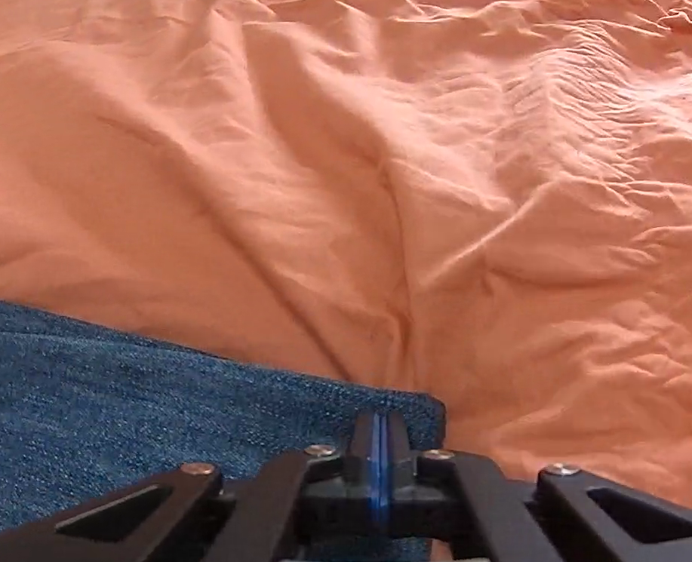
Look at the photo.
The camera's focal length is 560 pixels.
> Let me know whether the spot at x=363, y=264 is farther from the camera than 0.3m.
No.
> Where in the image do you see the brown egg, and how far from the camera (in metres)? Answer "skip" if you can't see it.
skip
> At which pixel can you see the orange bed cover, and how far away, in metres? Answer "skip" if you can't see it.
x=542, y=124, 0.223m
> Tell me how far into the scene the spot at x=234, y=191 sits, measured from the camera. (Unit: metres) Reply in plain English.
Looking through the camera, the spot at x=234, y=191 is about 0.200m away.
